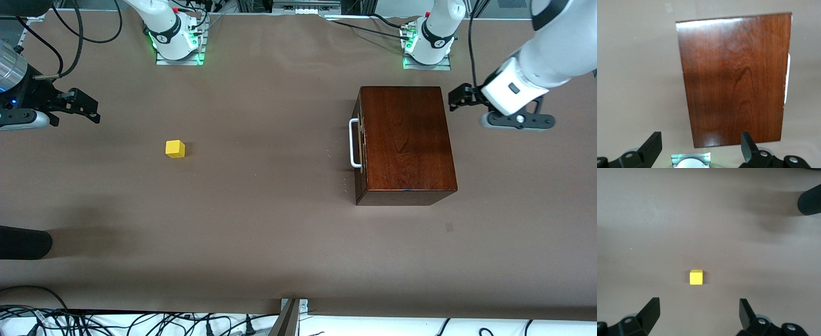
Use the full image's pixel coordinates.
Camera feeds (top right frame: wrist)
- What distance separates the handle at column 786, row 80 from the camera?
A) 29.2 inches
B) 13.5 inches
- B)
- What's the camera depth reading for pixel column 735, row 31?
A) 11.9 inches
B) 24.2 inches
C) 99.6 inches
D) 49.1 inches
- A)
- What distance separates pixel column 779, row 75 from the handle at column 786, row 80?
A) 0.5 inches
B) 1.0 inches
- B)
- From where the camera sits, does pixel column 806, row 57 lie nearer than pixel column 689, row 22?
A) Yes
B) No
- B)
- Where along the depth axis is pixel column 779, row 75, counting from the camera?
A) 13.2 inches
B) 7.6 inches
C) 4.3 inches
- A)
